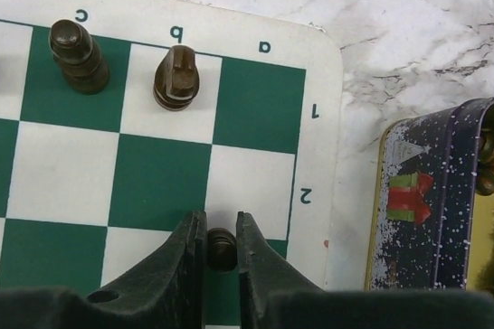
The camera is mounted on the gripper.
Quick one: lateral offset from the jaws to the dark brown pawn at pixel column 75, row 49? A rough figure will do.
Answer: 43 millimetres left
How far must the fingertips go to be at the board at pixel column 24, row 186? A rough figure will do.
Answer: 76 millimetres
How far is the dark brown pawn at pixel column 75, row 49 from me, looking through this camera? A rough figure will do.
Answer: 117 millimetres
